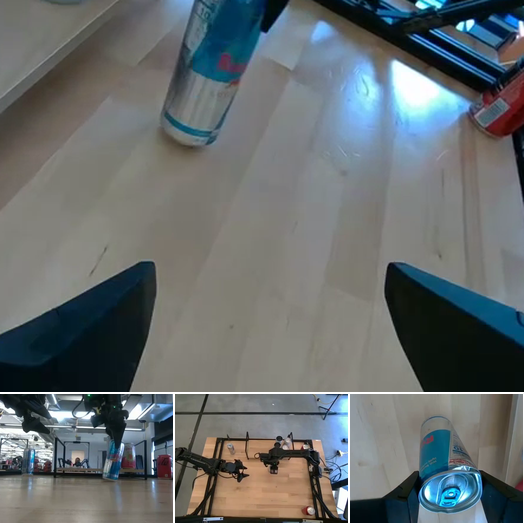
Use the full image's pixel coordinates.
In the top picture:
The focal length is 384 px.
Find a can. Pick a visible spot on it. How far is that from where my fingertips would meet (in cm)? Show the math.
Where the fingertips would meet: pixel (269, 278), depth: about 11.0 cm
Can: pixel (205, 77), depth: about 27.4 cm
Ahead = object depth - fingertip depth = 27.4 - 11.0 = 16.4 cm
Right of the fingertips: about -3.1 cm
Down from the fingertips: about -11.5 cm
Total distance = sqrt(ahead^2 + right^2 + down^2) = sqrt(16.4^2 + (-3.1)^2 + (-11.5)^2) = 20.3 cm
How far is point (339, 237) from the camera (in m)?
0.340
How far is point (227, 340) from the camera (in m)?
0.259
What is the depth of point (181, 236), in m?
0.289
